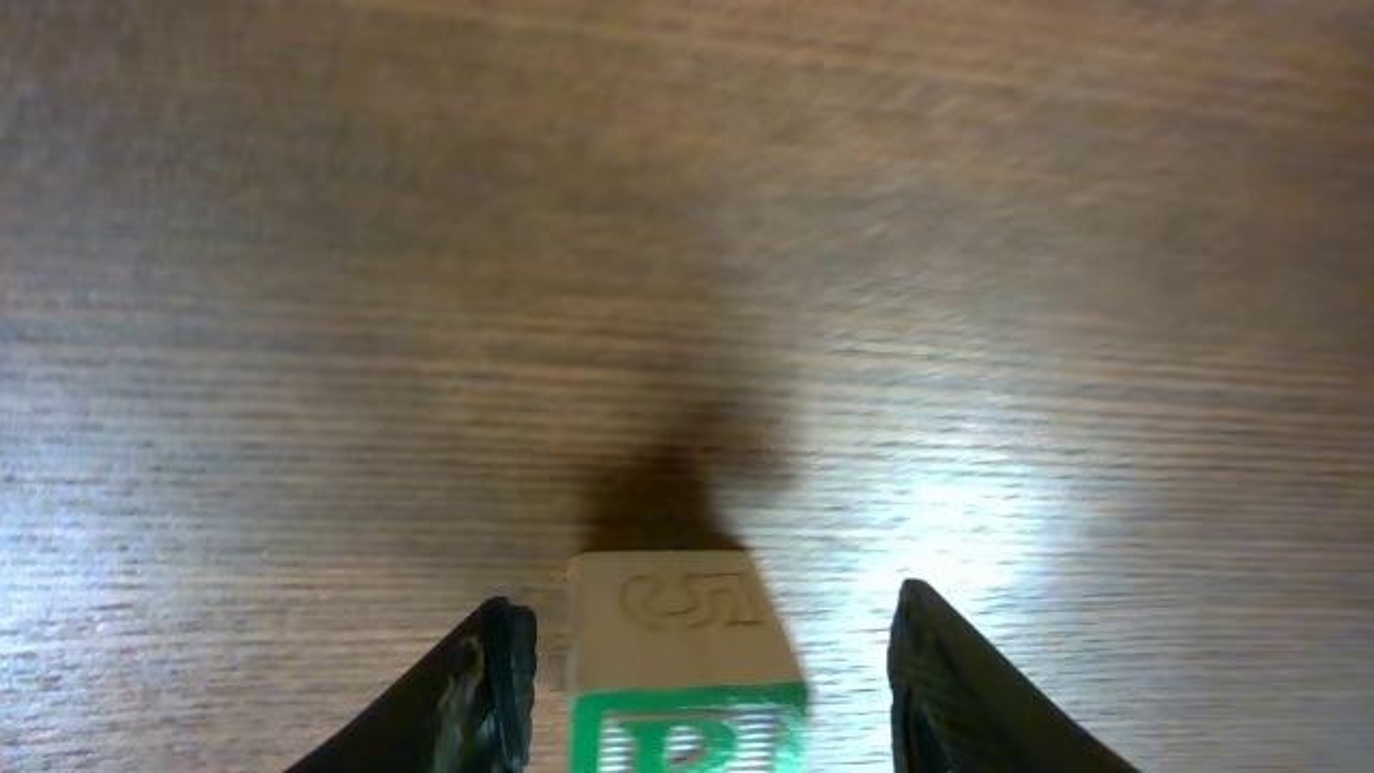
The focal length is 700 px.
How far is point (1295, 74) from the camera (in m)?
0.11
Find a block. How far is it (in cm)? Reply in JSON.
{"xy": [683, 675], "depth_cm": 8.9}
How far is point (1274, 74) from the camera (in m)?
0.11
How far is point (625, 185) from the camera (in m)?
0.10
